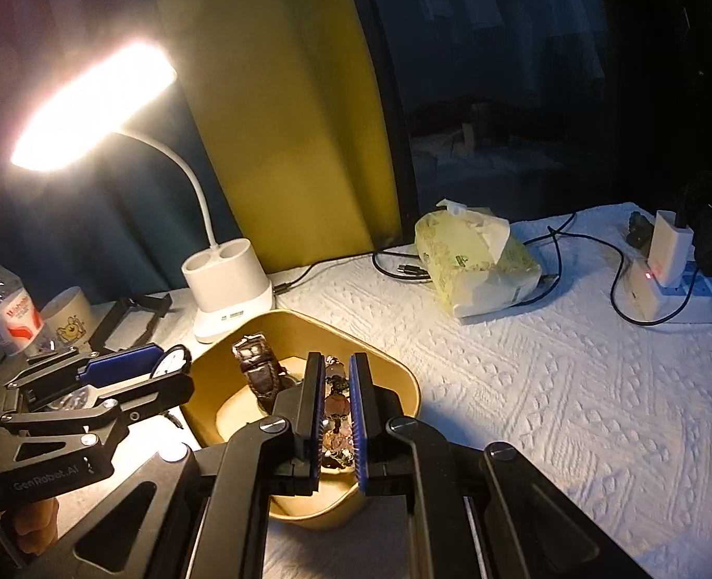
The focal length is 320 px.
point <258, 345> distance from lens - 8 in
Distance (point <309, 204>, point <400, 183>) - 4 in
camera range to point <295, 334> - 10 in
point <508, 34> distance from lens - 11 in
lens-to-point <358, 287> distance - 14 in
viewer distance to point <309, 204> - 14 in
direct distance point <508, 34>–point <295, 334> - 17 in
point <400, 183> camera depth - 15 in
